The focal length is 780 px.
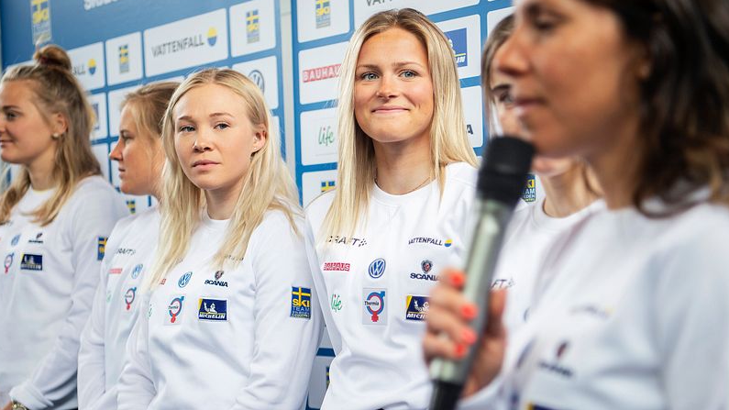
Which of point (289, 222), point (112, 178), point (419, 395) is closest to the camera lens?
point (419, 395)

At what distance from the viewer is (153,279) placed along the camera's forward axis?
236 centimetres

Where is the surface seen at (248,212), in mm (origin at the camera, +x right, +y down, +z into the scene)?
(-337, 21, 2270)

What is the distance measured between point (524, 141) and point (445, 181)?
1.07 metres

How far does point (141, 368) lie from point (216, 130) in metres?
0.75

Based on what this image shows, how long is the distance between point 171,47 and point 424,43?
6.06 ft

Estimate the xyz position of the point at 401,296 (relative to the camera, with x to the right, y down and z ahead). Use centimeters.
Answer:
(9, 22, 184)

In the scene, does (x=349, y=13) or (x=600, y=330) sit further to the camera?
(x=349, y=13)

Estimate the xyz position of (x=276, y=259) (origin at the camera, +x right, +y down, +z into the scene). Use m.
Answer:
(-0.24, 0.15, 2.14)

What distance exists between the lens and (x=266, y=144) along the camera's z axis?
7.89 feet

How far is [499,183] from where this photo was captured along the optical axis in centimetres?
81

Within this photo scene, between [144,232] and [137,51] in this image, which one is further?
[137,51]

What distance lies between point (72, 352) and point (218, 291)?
105cm

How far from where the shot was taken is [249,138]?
7.82 ft

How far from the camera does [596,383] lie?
28.8 inches

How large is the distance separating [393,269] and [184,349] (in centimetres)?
68

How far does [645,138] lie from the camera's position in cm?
80

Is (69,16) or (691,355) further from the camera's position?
(69,16)

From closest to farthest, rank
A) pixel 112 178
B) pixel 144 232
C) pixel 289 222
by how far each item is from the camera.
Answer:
pixel 289 222 < pixel 144 232 < pixel 112 178

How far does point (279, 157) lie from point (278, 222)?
0.28 metres

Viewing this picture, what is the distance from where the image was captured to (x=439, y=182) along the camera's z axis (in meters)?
1.91

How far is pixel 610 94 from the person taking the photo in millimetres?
773

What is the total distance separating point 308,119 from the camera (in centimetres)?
294
